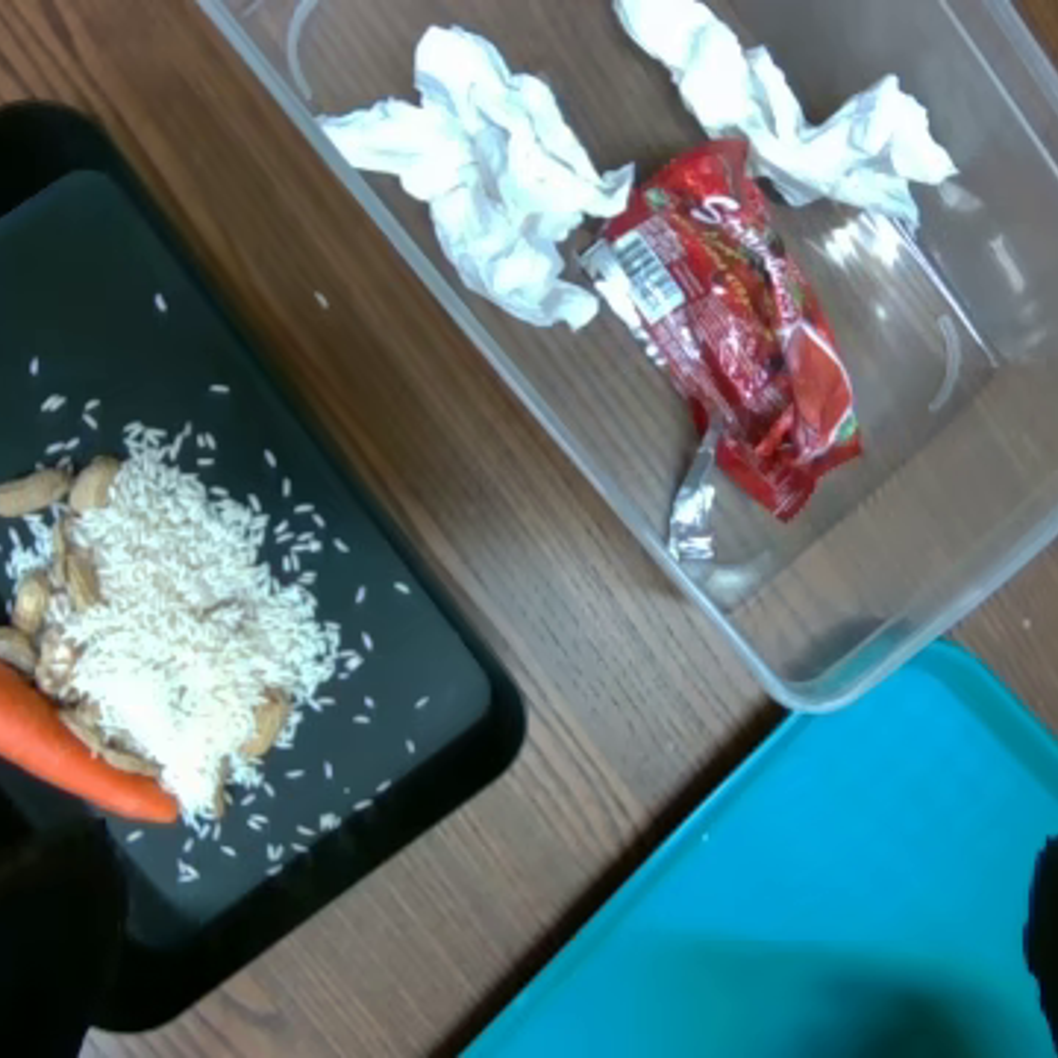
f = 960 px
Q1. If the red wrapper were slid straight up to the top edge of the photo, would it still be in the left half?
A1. No

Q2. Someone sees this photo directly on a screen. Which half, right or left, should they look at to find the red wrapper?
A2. Right

